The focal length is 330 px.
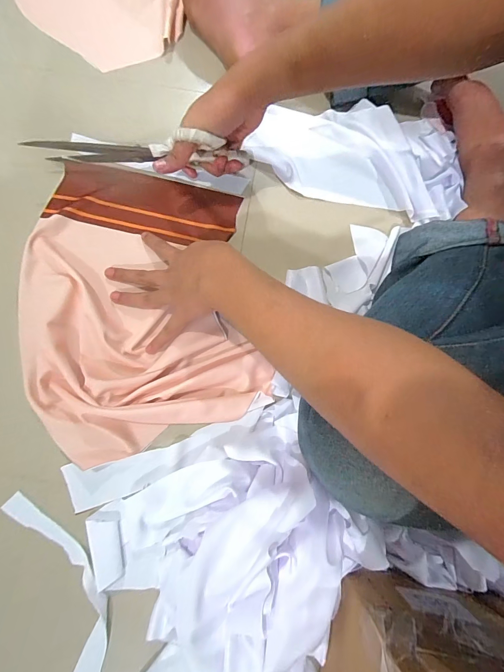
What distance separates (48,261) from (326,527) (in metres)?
0.487

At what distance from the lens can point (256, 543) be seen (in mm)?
317

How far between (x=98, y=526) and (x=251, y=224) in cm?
43.2

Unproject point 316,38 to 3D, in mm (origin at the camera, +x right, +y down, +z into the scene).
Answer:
(62, -283, 310)

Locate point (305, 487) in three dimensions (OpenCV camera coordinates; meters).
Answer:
(0.055, 0.154, 0.332)

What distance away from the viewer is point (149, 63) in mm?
539

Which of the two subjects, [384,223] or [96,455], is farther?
[384,223]

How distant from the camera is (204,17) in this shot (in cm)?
51.4

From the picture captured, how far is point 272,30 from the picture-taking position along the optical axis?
18.53 inches

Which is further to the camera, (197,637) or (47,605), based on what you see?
(47,605)

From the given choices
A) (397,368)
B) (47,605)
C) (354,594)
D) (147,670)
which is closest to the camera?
(397,368)

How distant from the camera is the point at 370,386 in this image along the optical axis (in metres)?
0.210

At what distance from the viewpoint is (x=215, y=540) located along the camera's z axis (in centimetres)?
33.4

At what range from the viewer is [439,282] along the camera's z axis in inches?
13.32

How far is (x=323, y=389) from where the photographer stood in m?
0.234

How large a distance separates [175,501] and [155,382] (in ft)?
0.453

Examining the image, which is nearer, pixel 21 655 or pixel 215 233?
pixel 215 233

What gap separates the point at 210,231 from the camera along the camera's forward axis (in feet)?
1.531

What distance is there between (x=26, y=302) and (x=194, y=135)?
0.312m

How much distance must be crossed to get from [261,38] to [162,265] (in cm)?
35.7

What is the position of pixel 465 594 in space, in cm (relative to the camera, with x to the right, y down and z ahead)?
(21.6, 26.1, 33.0)

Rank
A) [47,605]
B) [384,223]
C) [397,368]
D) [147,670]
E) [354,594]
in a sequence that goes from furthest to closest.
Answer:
[47,605] → [384,223] → [147,670] → [354,594] → [397,368]

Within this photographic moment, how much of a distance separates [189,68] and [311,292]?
445mm
